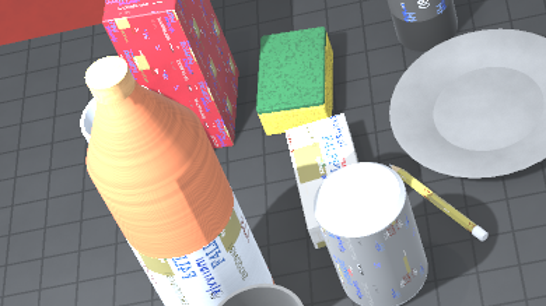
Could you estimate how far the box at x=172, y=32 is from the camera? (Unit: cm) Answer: 117.7 centimetres.
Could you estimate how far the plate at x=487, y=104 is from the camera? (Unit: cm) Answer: 123.4 centimetres.
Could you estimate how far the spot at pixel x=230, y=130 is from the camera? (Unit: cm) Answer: 128.2 centimetres.
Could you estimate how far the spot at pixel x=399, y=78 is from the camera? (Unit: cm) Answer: 128.8 centimetres.
